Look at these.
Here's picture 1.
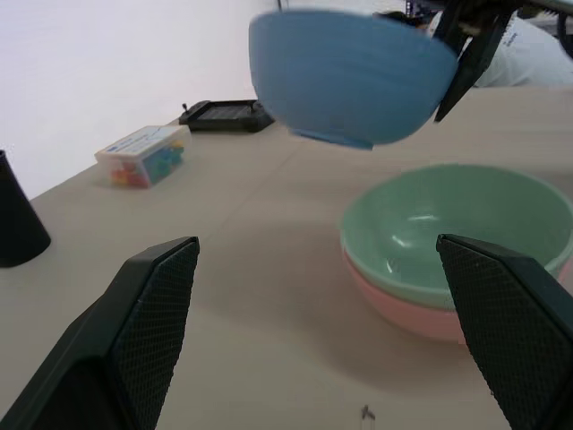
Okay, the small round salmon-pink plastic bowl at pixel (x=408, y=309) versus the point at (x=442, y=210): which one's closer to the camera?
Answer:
the small round salmon-pink plastic bowl at pixel (x=408, y=309)
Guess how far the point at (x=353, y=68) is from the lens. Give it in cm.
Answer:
19.0 cm
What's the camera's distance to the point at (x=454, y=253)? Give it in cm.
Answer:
9.1 cm
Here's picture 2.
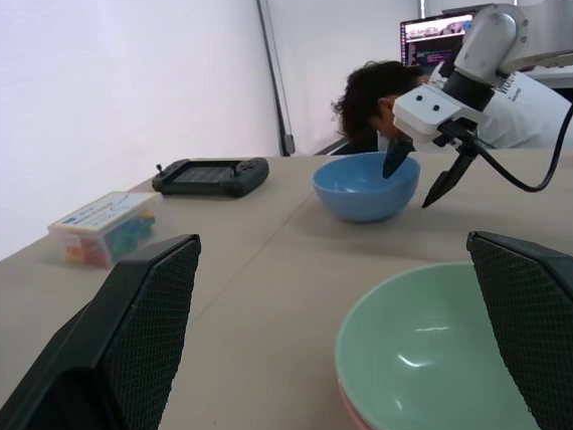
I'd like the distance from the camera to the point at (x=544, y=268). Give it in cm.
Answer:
7.1 cm
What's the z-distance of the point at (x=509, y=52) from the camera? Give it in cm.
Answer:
33.9 cm
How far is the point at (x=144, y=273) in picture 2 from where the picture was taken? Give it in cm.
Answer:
7.3 cm
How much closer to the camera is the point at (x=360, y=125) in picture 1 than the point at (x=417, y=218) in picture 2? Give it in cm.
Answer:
24.6 cm
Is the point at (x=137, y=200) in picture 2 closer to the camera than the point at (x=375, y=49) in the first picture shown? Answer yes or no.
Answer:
no
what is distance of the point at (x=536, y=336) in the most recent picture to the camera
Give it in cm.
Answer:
7.3 cm
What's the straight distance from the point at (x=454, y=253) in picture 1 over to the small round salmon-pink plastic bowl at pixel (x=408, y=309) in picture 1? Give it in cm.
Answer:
11.0 cm
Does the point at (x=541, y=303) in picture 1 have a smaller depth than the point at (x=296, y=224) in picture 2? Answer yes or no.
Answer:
yes
